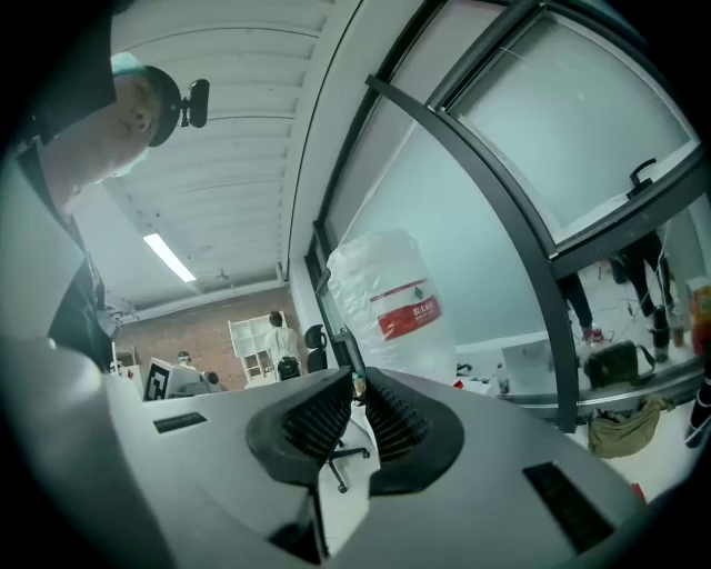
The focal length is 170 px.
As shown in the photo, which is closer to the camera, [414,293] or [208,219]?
[414,293]

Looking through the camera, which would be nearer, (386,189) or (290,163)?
(386,189)

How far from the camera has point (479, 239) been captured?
631mm

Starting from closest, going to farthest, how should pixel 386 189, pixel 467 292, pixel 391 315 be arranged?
pixel 391 315 → pixel 467 292 → pixel 386 189

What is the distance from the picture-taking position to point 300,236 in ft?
8.233

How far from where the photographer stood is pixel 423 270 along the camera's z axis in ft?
1.285

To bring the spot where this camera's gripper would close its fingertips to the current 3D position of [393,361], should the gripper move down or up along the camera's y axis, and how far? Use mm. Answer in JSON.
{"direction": "down", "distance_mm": 116}

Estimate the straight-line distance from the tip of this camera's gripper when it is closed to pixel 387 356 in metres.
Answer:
0.283

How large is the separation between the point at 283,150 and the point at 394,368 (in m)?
2.107

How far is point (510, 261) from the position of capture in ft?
1.749

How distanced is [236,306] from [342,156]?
137.54 inches

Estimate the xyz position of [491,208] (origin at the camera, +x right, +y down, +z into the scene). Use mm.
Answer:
(556, -322, 544)

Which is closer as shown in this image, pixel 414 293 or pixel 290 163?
pixel 414 293

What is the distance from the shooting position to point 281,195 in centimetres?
194.6

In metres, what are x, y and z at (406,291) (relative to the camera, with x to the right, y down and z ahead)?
(0.110, 0.012, 0.363)

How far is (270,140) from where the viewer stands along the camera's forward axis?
1.239 m

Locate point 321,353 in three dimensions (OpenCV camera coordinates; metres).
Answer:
(-0.269, 0.521, 1.224)

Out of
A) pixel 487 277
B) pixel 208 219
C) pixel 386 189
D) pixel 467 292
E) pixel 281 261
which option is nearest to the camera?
pixel 487 277

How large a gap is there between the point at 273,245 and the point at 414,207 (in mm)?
2718

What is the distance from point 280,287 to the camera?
3666 mm

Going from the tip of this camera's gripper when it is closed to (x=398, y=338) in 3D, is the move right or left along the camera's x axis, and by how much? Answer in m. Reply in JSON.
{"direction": "right", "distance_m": 0.097}

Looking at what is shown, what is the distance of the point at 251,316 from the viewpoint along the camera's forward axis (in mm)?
3209

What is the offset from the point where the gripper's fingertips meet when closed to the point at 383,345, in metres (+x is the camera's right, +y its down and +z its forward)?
(0.068, 0.079, 0.255)

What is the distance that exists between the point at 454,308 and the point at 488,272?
0.267 metres

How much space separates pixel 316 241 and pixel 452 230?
2403mm

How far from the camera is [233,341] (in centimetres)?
275.1

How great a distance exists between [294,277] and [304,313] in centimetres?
70.4
